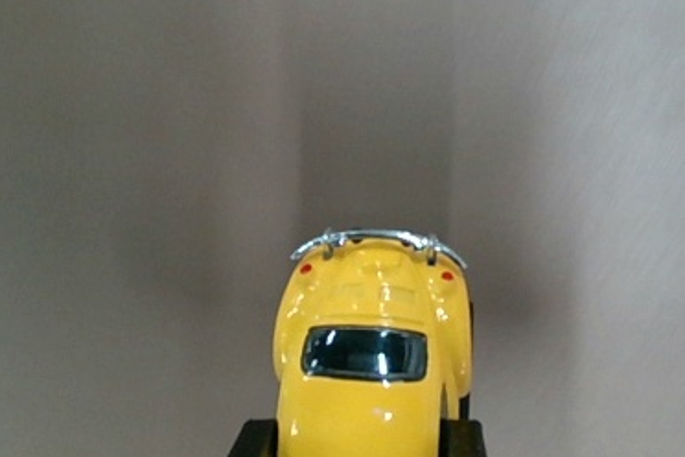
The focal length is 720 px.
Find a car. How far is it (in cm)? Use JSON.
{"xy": [363, 369], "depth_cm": 14.8}
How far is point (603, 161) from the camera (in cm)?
20.7
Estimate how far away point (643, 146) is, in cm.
20.5
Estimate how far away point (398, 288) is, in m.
0.156
